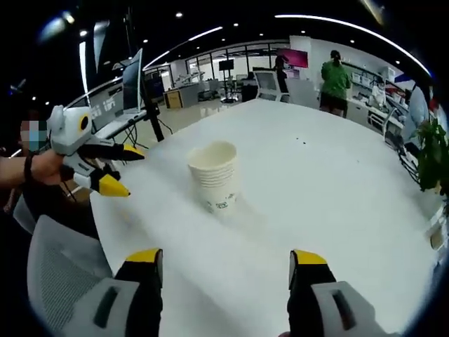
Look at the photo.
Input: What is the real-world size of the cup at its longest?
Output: 4.7 inches
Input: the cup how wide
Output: 2.5 inches
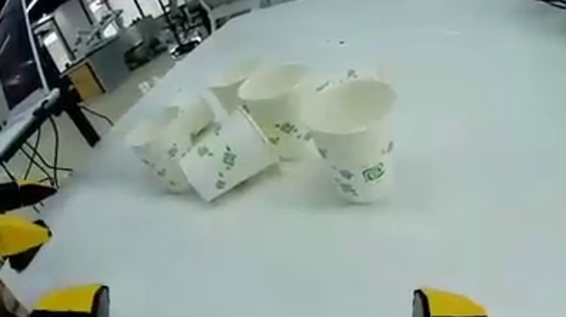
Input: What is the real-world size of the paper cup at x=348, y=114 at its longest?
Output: 3.9 inches
